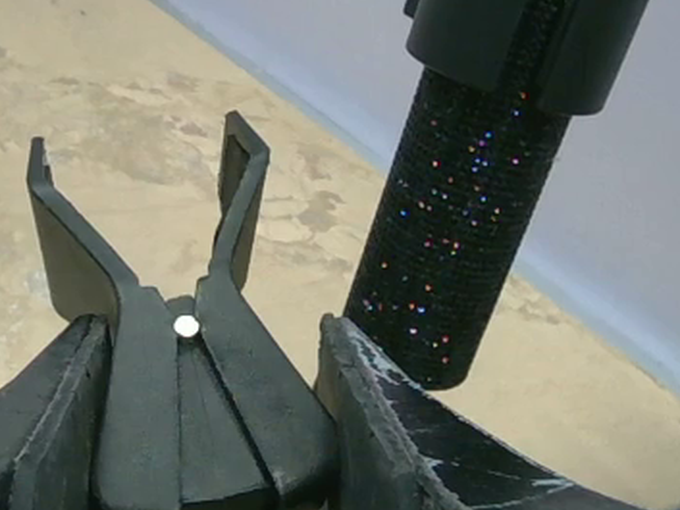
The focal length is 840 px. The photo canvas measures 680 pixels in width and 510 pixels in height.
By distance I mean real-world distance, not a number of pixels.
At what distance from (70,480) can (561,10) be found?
143 mm

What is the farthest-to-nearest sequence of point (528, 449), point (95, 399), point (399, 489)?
point (528, 449) > point (95, 399) > point (399, 489)

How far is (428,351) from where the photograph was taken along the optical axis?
0.227 m

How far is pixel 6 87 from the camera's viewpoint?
63.3cm

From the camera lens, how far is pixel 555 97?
192 mm

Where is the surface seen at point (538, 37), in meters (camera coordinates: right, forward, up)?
(0.042, 0.189, 0.048)

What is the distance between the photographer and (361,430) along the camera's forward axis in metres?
0.101

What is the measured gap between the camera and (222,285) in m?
0.147

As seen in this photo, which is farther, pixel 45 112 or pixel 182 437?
pixel 45 112

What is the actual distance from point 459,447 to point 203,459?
38 mm

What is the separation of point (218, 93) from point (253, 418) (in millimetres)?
602

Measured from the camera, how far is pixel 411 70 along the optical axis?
654 mm

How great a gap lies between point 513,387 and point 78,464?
0.471 m

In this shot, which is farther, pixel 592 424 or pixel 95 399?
pixel 592 424

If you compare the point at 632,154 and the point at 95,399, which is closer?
the point at 95,399

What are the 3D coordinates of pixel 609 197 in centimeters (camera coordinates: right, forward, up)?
(17.8, 59.0, 3.9)

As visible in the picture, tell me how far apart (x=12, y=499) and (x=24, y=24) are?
27.86 inches

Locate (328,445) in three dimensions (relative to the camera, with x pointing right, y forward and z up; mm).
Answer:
(-2, 117, -26)

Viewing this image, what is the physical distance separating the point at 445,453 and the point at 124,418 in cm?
4.9

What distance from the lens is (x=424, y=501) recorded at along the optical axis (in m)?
0.078

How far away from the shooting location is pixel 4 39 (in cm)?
67.6

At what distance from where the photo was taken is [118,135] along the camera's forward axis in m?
0.623

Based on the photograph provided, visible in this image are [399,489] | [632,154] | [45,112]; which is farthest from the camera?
[45,112]
